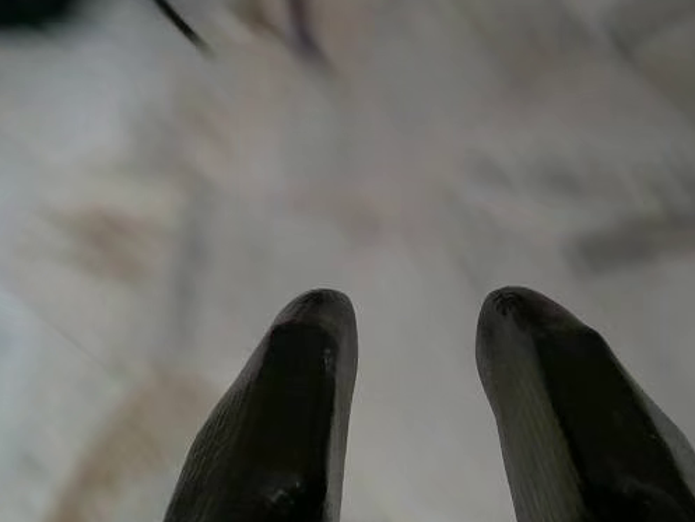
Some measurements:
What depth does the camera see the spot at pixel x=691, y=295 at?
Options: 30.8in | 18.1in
30.8in
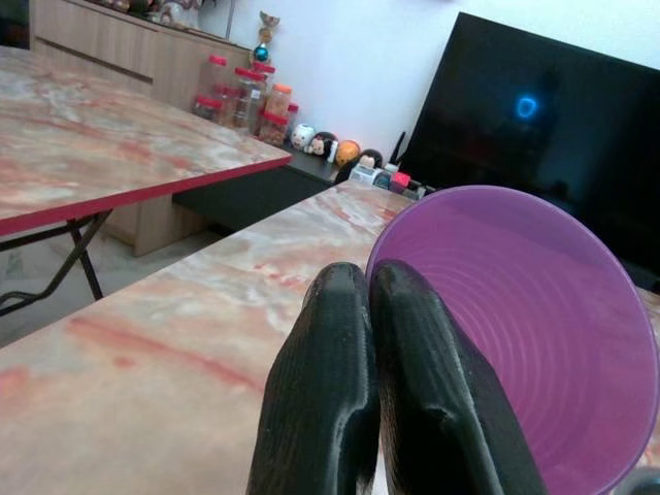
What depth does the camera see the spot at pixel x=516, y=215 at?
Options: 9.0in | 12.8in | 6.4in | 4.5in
4.5in
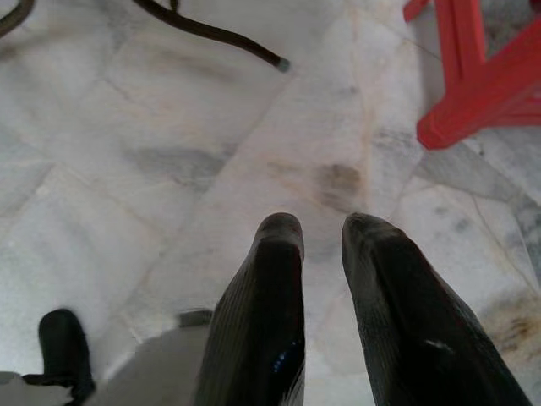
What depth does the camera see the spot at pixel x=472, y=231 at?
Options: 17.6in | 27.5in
27.5in
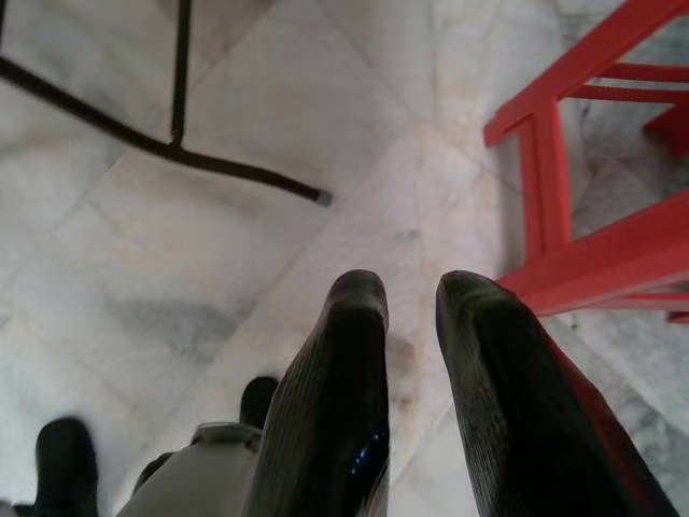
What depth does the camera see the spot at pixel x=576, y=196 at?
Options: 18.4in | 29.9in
29.9in
